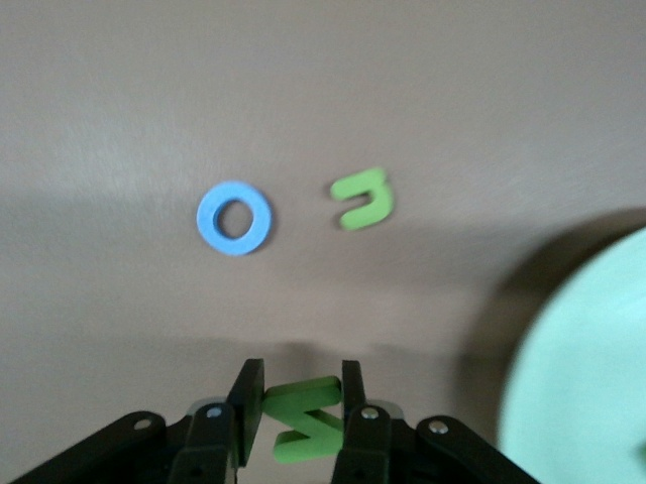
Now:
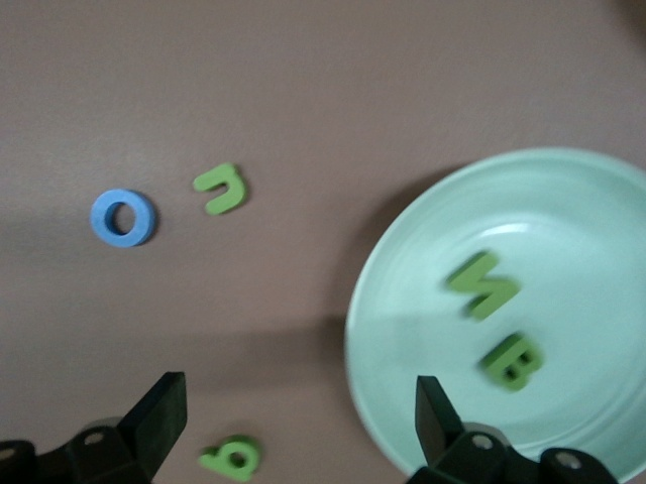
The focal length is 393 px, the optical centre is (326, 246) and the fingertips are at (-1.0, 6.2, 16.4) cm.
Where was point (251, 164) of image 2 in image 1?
[402, 175]
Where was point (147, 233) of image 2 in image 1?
[264, 241]
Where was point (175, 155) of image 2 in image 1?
[310, 153]
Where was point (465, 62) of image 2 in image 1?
out of view
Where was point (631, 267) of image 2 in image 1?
out of view
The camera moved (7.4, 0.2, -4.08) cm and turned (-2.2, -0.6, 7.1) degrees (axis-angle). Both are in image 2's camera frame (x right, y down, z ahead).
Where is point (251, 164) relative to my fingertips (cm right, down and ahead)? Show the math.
Same point in image 1: (402, 175)
Lens distortion: small
Without the rotation = (402, 175) rotated by (2.2, 0.6, -7.1) degrees = (397, 150)
Shift in x = 397 − 251 = 146 px
Pixels from centre = 397 − 326 = 71 px
Depth = (focal length × move right − pixels from centre × move ahead) / shift = (393 × 7.4 − 71 × (-4.08)) / 146 = (2908.2 − (-289.68)) / 146 = 3197.88 / 146 = 21.9 cm
Right of the camera = (x − centre x) × depth / focal length = (251 − 326) × 21.9 / 393 = -4.2 cm
Down from the camera = (y − centre y) × depth / focal length = (164 − 246) × 21.9 / 393 = -4.6 cm
From the fingertips = (right, down, depth) − fingertips = (-4.2, -4.6, 21.9) − (-1.0, 6.2, 16.4) = (-3.2, -10.8, 5.5) cm
Between the fingers? no
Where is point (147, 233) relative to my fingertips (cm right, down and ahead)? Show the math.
Same point in image 1: (264, 241)
Lens distortion: small
Without the rotation = (264, 241) rotated by (2.2, 0.6, -7.1) degrees = (267, 233)
Shift in x = 267 − 147 = 120 px
Pixels from centre = 267 − 326 = -59 px
Depth = (focal length × move right − pixels from centre × move ahead) / shift = (393 × 7.4 − (-59) × (-4.08)) / 120 = (2908.2 − 240.72) / 120 = 2667.48 / 120 = 22.2 cm
Right of the camera = (x − centre x) × depth / focal length = (147 − 326) × 22.2 / 393 = -10.1 cm
Down from the camera = (y − centre y) × depth / focal length = (233 − 246) × 22.2 / 393 = -0.7 cm
From the fingertips = (right, down, depth) − fingertips = (-10.1, -0.7, 22.2) − (-1.0, 6.2, 16.4) = (-9.1, -6.9, 5.8) cm
Between the fingers? no
